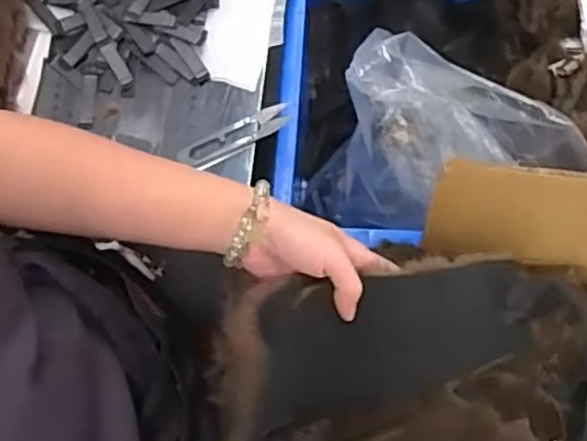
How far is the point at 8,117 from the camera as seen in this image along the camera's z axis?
1.421 feet

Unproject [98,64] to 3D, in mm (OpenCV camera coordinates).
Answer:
(-170, -136, 590)

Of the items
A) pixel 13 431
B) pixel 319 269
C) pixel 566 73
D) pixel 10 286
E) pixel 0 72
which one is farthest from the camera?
pixel 566 73

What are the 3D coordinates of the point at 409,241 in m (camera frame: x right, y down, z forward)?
(0.105, 0.019, 0.618)

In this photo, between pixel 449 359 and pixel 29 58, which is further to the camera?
pixel 29 58

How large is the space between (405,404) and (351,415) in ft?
0.131

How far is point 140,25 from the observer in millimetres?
586

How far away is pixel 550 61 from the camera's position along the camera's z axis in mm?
699

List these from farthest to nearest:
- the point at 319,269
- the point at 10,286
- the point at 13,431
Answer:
the point at 319,269 → the point at 10,286 → the point at 13,431

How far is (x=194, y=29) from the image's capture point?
23.15 inches

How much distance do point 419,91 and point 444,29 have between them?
0.299 metres

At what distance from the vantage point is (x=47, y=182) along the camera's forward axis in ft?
1.426

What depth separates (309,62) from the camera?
79.6 centimetres

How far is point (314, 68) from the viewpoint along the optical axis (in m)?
0.796

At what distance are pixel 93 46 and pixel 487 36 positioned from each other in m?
0.457

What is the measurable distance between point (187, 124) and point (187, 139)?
1.3 centimetres

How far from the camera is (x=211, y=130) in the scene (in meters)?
0.577

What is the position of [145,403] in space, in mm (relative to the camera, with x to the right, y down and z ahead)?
(-109, 134, 512)

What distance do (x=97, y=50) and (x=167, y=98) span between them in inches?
2.94

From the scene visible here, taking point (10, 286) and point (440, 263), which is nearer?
point (10, 286)

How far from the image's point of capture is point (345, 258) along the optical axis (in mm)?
465

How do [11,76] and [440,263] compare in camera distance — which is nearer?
[440,263]

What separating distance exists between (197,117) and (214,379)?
231mm
